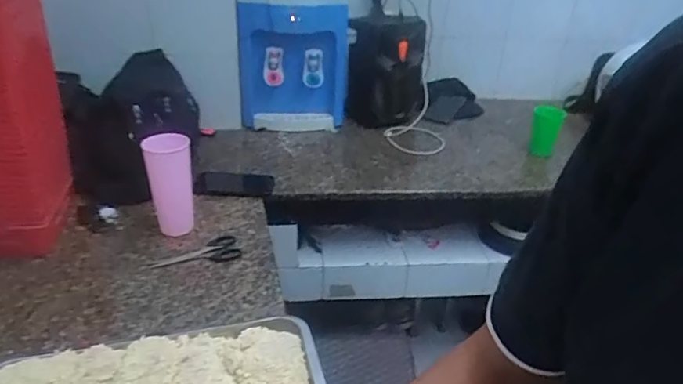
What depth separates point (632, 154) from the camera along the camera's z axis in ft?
0.829

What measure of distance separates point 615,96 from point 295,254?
3.158 ft

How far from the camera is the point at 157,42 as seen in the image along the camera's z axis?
1516 millimetres

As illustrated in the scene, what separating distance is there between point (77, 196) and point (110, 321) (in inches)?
15.30

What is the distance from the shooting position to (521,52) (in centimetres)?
150.0

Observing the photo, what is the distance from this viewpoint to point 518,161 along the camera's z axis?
1.220m

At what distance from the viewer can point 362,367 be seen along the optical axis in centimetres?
105.3

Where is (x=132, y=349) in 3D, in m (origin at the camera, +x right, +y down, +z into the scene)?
(-0.249, 0.188, 0.611)

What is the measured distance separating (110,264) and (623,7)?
1.509 meters

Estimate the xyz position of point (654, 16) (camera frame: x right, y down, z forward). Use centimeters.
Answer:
(90.8, -50.8, 148.6)

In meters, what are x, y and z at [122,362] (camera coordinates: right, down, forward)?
(-0.254, 0.198, 0.594)

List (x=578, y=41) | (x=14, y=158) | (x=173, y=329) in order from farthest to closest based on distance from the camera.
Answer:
(x=578, y=41) > (x=14, y=158) > (x=173, y=329)

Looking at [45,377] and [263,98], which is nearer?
[45,377]

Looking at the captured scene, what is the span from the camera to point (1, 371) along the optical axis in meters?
0.571

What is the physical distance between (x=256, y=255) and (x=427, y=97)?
2.412 feet

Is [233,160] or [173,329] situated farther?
[233,160]

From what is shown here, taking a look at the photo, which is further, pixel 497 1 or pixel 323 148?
pixel 497 1

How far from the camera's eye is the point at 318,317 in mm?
1633

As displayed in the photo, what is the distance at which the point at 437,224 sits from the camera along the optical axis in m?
1.219

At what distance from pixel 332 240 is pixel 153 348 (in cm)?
64.6

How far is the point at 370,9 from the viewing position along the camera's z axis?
1.371m

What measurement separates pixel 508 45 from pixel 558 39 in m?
0.164

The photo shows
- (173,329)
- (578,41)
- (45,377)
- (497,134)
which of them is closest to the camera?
(45,377)
